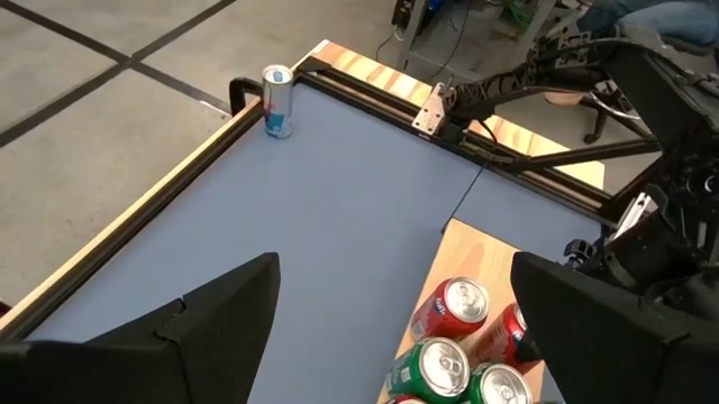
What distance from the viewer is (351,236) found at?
0.631 m

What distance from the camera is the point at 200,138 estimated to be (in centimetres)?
179.2

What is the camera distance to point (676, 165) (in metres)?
0.278

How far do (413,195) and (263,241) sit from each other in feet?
0.973

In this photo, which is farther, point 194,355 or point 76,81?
point 76,81

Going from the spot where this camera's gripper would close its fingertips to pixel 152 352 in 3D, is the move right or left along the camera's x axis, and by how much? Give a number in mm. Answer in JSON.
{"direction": "left", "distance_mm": 41}

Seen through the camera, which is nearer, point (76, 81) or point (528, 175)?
point (528, 175)

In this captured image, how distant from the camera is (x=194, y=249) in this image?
0.564 metres

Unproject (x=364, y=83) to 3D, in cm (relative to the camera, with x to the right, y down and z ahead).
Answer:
(0.4, -29.5, 87.6)

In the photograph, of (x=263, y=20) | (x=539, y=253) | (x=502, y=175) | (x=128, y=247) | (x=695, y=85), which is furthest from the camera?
(x=263, y=20)

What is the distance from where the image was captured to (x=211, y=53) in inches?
87.91

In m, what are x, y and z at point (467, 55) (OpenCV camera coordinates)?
(0.712, -1.019, 2.451)

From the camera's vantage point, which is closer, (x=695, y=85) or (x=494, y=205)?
(x=695, y=85)

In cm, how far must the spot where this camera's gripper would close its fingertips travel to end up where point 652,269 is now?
29.0

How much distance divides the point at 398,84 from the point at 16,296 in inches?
56.17

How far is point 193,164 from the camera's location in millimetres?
642

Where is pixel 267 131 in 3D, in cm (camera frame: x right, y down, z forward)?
(-19.2, -15.0, 73.4)

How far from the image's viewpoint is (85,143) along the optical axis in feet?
5.450

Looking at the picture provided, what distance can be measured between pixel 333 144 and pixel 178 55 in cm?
192.5

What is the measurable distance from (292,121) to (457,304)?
0.529m

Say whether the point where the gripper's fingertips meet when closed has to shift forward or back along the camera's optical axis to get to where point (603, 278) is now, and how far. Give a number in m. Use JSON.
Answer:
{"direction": "forward", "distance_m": 0.210}

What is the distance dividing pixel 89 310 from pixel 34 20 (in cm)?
255.7

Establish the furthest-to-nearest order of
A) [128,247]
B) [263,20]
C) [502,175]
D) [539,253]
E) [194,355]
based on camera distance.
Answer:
1. [263,20]
2. [502,175]
3. [539,253]
4. [128,247]
5. [194,355]

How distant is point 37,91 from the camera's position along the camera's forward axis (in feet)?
5.927

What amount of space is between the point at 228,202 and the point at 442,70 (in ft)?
6.905

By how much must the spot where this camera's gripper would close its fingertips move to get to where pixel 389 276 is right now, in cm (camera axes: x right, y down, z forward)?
(3.3, 9.7, 48.8)

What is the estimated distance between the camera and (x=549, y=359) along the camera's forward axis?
8.9cm
